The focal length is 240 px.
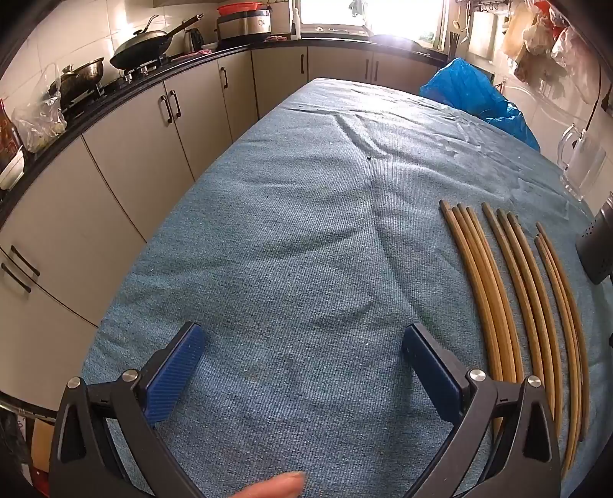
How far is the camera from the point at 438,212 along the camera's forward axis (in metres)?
0.164

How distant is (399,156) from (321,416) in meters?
0.227

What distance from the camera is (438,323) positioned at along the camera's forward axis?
11.3 centimetres

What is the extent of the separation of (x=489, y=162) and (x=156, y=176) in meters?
0.994

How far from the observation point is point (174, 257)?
5.30 inches

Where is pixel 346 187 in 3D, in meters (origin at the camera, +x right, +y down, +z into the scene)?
(0.032, -0.053, 0.175)

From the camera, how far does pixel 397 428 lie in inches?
3.23

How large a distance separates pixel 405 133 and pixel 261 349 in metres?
0.281

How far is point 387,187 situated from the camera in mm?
176

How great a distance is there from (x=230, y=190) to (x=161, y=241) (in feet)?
0.214

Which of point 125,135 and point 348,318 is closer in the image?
point 348,318

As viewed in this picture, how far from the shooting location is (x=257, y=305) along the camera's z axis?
119 mm

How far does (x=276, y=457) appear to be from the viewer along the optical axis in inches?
2.96

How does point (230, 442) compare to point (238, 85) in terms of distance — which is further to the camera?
point (238, 85)

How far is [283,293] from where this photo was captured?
4.87 inches

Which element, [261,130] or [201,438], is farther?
[261,130]

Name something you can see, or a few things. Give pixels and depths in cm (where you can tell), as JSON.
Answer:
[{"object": "blue plastic bag", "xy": [471, 91], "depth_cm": 45.6}, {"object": "holder", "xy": [597, 245]}]

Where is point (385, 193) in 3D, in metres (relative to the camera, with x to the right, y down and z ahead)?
(0.063, -0.049, 0.172)
